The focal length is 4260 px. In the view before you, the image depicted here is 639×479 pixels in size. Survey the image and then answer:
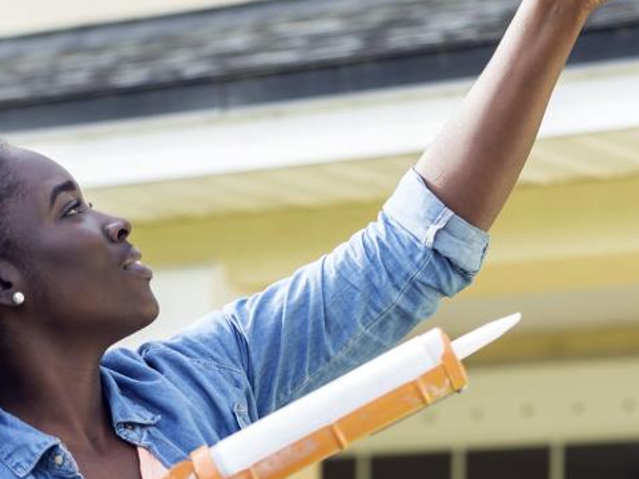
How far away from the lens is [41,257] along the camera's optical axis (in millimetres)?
4651

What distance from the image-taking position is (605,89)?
29.6ft

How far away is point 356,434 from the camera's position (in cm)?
389

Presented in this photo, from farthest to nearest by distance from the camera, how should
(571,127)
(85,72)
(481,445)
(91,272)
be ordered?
(481,445) → (85,72) → (571,127) → (91,272)

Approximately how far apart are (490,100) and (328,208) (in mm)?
5504

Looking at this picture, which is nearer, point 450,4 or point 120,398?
point 120,398

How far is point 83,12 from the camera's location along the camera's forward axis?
1411 centimetres

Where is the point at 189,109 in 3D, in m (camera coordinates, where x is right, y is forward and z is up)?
(-0.30, 10.01, 0.30)

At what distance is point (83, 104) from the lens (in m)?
10.3

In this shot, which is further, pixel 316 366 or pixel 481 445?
pixel 481 445

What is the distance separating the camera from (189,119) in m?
10.0

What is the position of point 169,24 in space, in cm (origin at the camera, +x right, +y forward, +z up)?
(-48, 1356, 68)

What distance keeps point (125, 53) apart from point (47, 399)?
680 centimetres

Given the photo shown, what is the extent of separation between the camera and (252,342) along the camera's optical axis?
5.24m

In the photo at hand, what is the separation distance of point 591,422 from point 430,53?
5080 millimetres

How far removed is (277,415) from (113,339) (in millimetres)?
785

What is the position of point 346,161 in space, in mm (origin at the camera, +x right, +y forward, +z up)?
(61, 9604, 175)

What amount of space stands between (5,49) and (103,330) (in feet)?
31.3

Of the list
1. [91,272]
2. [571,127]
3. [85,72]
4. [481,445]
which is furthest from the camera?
[481,445]

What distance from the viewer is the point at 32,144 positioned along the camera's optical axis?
10.5 meters

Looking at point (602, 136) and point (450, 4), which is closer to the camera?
point (602, 136)

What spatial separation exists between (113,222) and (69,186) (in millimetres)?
83

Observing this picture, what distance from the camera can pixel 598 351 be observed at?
14408 millimetres
